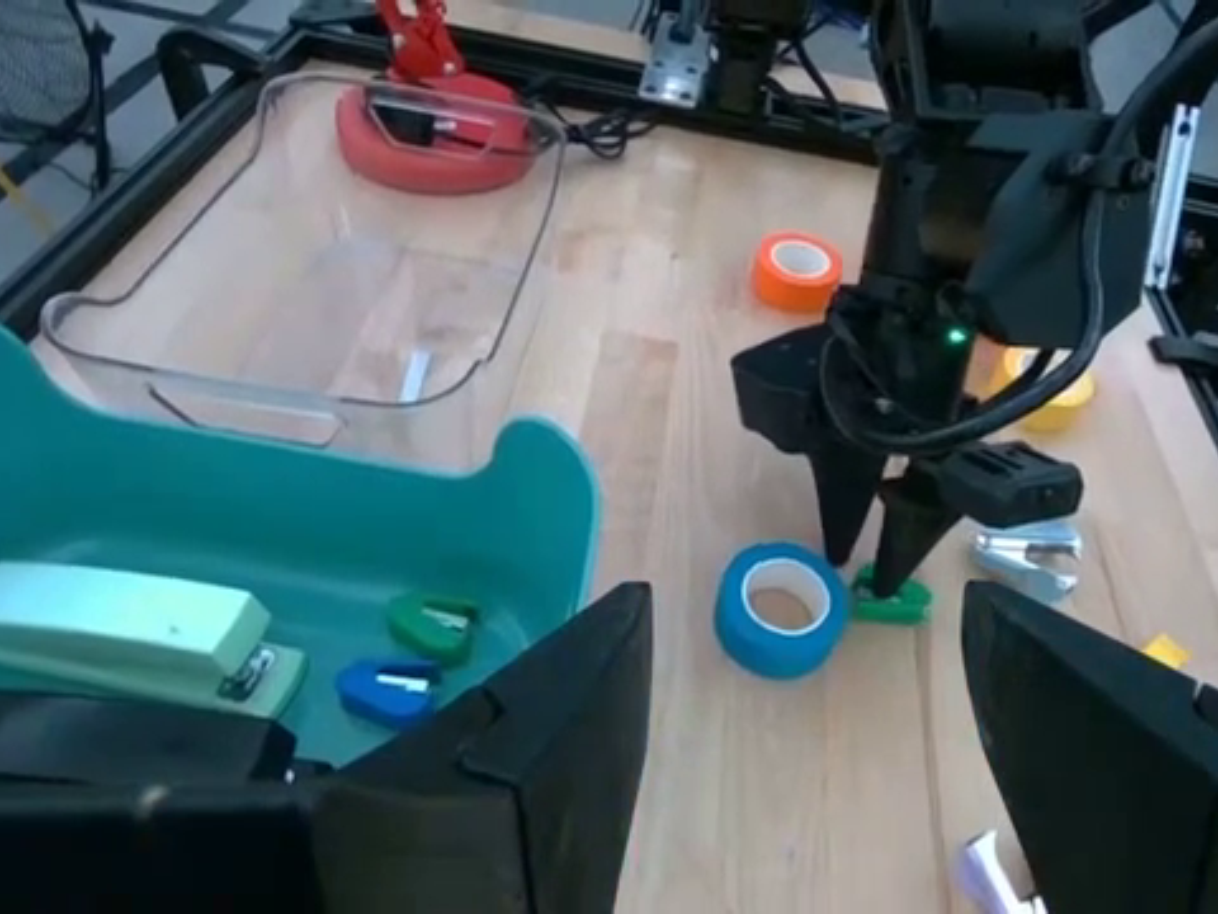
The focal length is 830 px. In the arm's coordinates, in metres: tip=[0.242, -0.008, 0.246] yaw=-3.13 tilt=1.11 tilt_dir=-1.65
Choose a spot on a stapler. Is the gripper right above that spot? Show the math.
Stapler: at (112, 635)
Spot straight below the gripper: below the picture
Gap right in the picture ≈ -0.199 m
Gap up in the picture ≈ 0.095 m
Picture right, in the arm's axes = (cos(yaw), sin(yaw)) = (cos(-3.13), sin(-3.13)) = (-1.000, -0.012)
Picture up, in the arm's axes = (-sin(yaw), cos(yaw)) = (0.012, -1.000)
Move = gap right × picture right + gap up × picture up = -0.199 × (-1.000, -0.012) + 0.095 × (0.012, -1.000) = (0.200, -0.093) m
Target = tip + move = (0.242, -0.008) + (0.200, -0.093) = (0.442, -0.101) m
Distance to move = √(0.200² + (-0.093)²) = 0.221 m
Lined up (within 0.02 m)? 0.221 ≥ 0.02, so no
